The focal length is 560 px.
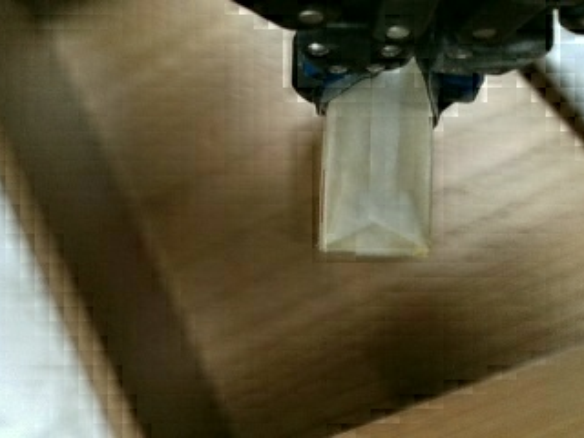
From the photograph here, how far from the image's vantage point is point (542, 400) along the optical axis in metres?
0.139

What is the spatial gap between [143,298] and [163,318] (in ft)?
0.049

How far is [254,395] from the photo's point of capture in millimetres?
241

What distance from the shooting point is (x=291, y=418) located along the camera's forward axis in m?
0.240

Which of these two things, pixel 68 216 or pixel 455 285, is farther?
pixel 455 285

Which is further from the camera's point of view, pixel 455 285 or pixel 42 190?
pixel 455 285

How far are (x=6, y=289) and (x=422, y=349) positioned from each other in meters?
0.203

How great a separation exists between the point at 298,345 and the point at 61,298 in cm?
10.7

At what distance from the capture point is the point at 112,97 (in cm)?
24.1

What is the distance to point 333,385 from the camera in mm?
238

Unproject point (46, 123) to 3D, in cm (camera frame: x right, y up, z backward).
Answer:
(-8.7, 3.4, -19.7)

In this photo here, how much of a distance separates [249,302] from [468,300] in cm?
8.9

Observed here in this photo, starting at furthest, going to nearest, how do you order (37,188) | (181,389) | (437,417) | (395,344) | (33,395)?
(33,395), (395,344), (181,389), (37,188), (437,417)

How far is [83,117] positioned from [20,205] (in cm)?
7.8

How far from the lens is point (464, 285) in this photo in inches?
9.07

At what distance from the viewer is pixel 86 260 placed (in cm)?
18.2

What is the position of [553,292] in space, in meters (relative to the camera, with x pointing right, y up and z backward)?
(0.103, -0.029, -0.227)

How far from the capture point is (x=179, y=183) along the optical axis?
0.786 ft

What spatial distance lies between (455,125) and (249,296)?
0.110 m

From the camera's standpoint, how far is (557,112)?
8.71 inches

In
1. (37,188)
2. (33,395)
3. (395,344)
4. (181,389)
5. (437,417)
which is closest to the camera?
(437,417)

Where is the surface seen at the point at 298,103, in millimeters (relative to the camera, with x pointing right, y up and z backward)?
(3, 48, -234)

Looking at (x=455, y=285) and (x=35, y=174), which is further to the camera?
(x=455, y=285)
